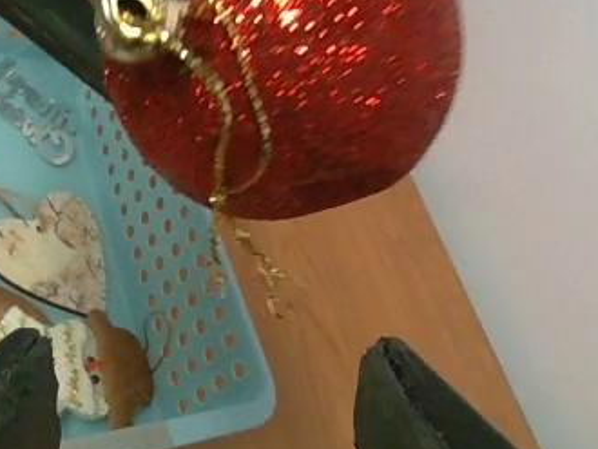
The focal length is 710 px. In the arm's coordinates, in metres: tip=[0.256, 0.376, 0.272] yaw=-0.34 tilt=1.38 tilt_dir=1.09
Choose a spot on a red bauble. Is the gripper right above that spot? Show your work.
Red bauble: pixel (348, 20)
Where the gripper would land: below the image
Offset right in the image ≈ -0.012 m
Offset up in the image ≈ 0.017 m
Image right, in the arm's axes = (cos(yaw), sin(yaw)) = (cos(-0.34), sin(-0.34)) = (0.943, -0.333)
Image up, in the arm's axes = (-sin(yaw), cos(yaw)) = (0.333, 0.943)
Move = offset right * image right + offset up * image up = -0.012 * (0.943, -0.333) + 0.017 * (0.333, 0.943) = (-0.006, 0.020) m
Goal = tip + move = (0.256, 0.376) + (-0.006, 0.020) = (0.250, 0.396) m
Distance to move = sqrt((-0.006)^2 + 0.020^2) = 0.021 m
Lined up (within 0.02 m)? 0.021 >= 0.02, so no
